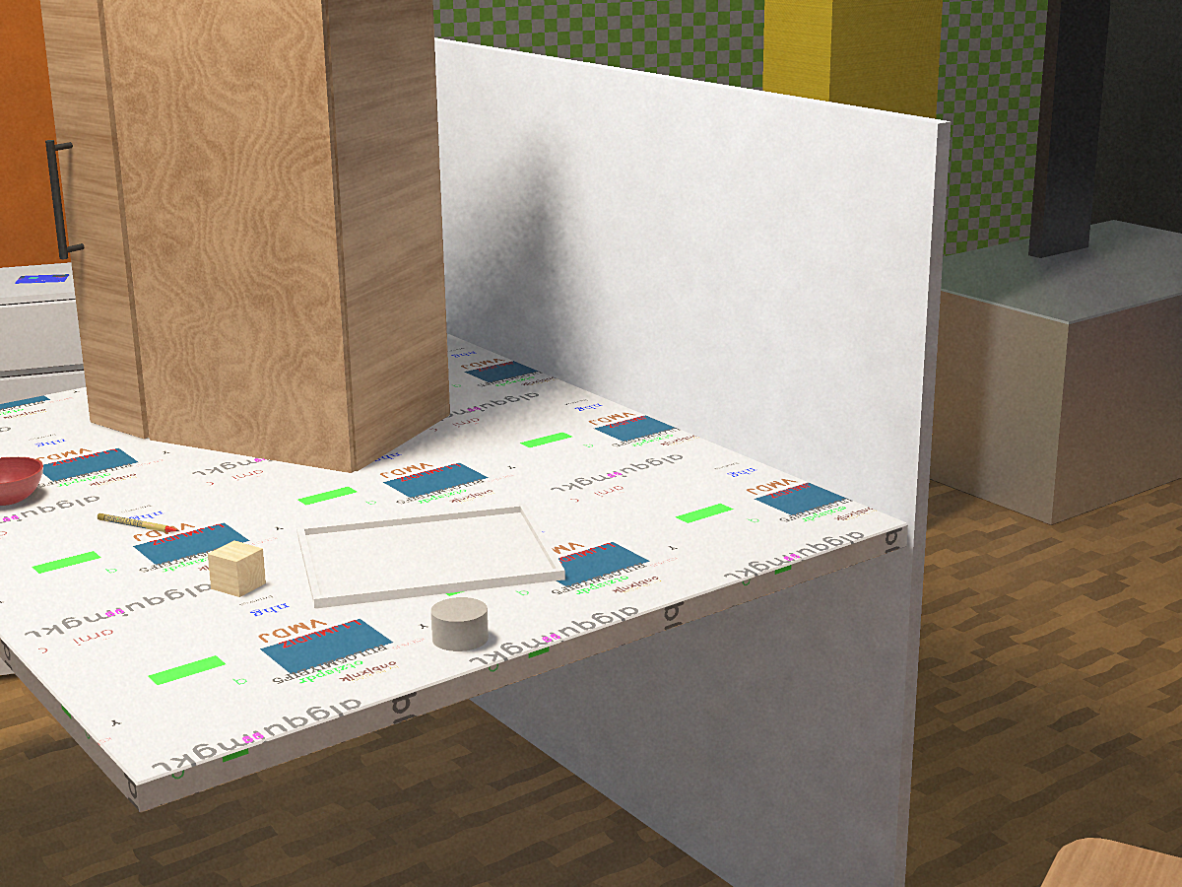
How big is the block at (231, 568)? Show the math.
Actual size ≈ 5.7 cm
Endpoints: (209, 571), (264, 566)
Apparent size = √((264 − 209)² + (571 − 566)²) = 55 px
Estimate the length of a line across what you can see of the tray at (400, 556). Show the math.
Actual size ≈ 26.7 cm
Endpoints: (305, 568), (547, 540)
Apparent size = √((547 − 305)² + (568 − 540)²) = 244 px
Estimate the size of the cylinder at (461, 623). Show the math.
Actual size ≈ 5.5 cm
Endpoints: (431, 625), (487, 622)
Apparent size = √((487 − 431)² + (625 − 622)²) = 56 px
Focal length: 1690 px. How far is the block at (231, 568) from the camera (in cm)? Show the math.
Depth = focal length × actual size / apparent size = 1690 × 5.7 / 55 = 175.1 cm
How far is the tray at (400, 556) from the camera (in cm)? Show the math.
Depth = focal length × actual size / apparent size = 1690 × 26.7 / 244 = 184.9 cm
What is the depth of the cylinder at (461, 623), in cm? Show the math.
Depth = focal length × actual size / apparent size = 1690 × 5.5 / 56 = 166.0 cm
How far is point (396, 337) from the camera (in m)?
2.160
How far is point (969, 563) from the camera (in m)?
3.412
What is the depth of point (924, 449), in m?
1.905
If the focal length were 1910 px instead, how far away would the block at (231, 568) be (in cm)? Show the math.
Depth = focal length × actual size / apparent size = 1910 × 5.7 / 55 = 197.9 cm
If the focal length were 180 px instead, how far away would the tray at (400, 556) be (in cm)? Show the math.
Depth = focal length × actual size / apparent size = 180 × 26.7 / 244 = 19.7 cm
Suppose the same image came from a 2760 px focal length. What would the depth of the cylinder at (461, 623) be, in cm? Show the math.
Depth = focal length × actual size / apparent size = 2760 × 5.5 / 56 = 271.1 cm
